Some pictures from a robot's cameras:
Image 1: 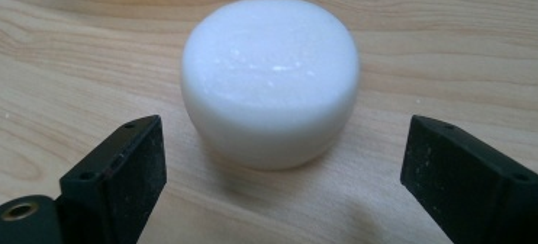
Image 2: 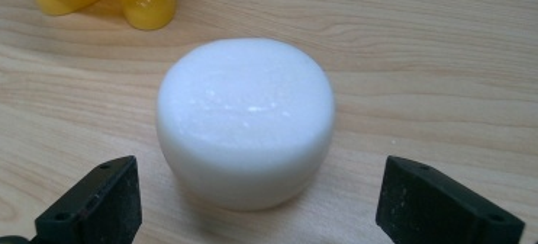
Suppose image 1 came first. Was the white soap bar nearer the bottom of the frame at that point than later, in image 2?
No
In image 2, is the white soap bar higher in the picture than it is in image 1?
No
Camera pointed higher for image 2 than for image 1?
Yes
